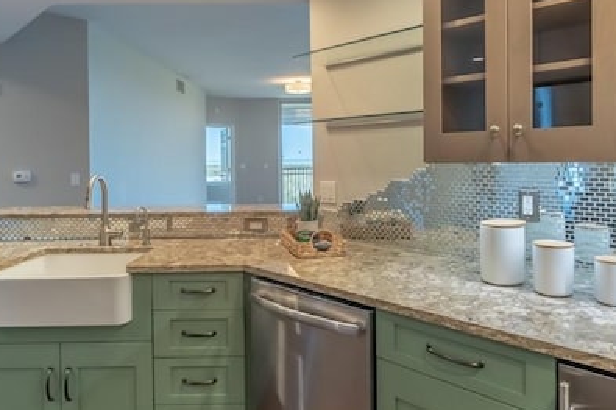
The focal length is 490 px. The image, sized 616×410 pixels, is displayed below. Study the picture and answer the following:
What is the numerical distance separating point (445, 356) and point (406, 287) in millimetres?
289

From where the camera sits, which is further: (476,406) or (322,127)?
(322,127)

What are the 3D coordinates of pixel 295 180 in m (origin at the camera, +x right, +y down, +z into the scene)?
(-0.24, -0.52, 9.92)

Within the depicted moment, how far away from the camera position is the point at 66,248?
241 centimetres

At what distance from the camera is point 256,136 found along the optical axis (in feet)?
32.6

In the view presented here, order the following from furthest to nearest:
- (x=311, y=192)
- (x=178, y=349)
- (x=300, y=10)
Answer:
(x=300, y=10)
(x=311, y=192)
(x=178, y=349)

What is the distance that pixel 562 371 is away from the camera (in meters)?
1.09

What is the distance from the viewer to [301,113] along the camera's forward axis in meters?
9.89

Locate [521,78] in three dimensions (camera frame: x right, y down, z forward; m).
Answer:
(0.63, -0.37, 1.40)

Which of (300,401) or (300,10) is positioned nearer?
(300,401)

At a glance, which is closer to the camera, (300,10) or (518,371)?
(518,371)

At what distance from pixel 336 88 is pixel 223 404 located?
4.99ft

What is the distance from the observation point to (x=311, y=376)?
1697 mm

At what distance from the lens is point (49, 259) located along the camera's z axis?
238 cm

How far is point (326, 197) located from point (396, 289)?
41.3 inches

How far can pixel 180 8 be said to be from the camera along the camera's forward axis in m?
4.03

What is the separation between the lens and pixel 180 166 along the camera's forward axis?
7.31 meters

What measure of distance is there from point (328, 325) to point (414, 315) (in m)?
0.33

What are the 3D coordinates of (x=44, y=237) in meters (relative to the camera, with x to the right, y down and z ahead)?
(-1.35, 0.16, 2.60)

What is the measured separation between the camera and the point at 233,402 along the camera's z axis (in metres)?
2.02

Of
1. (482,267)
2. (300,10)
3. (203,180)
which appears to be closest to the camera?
(482,267)

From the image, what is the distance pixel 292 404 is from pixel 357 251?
660 mm

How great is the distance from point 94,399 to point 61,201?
2865 mm
